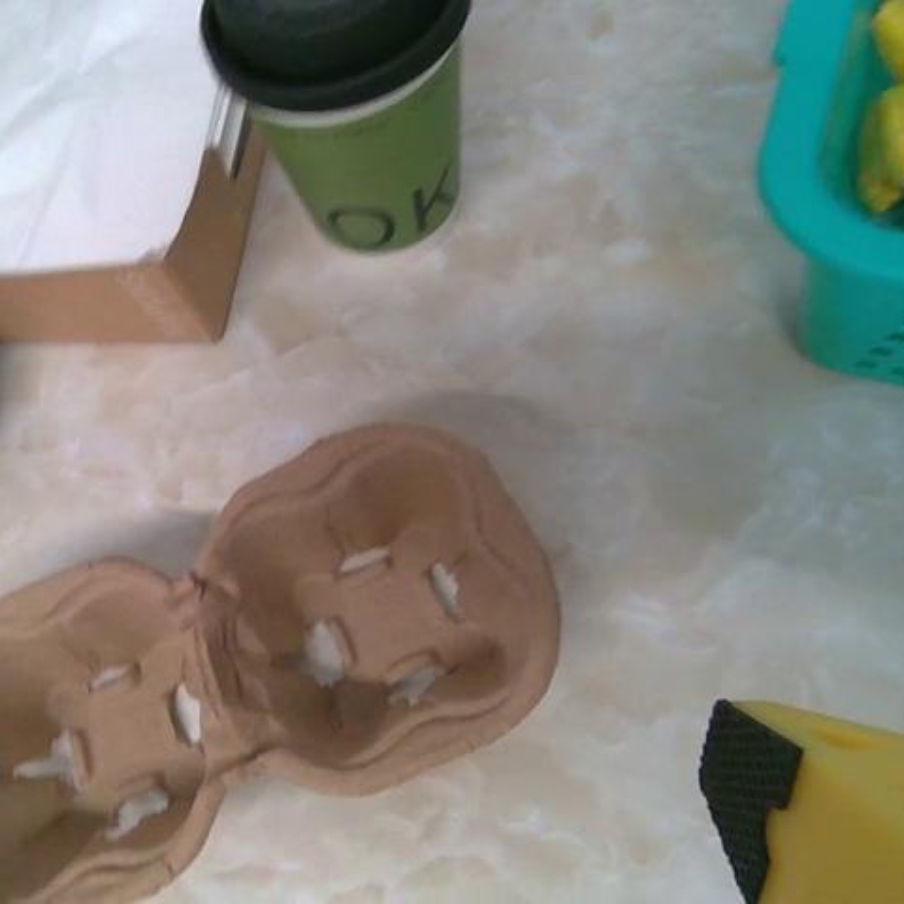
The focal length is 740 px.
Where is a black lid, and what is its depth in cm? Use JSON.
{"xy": [289, 55], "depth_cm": 21.8}
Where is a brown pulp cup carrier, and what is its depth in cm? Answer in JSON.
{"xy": [358, 631], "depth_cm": 26.7}
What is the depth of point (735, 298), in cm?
28.3
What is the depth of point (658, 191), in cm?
30.8
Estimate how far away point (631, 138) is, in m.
0.321
